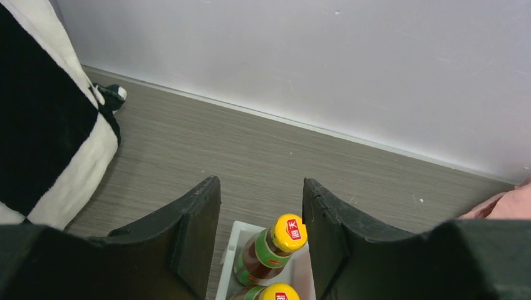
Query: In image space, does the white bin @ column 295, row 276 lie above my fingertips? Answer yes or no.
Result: No.
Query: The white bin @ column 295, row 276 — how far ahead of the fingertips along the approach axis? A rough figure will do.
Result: I'd say 0.03 m.
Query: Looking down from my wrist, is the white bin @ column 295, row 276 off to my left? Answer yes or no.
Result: No.
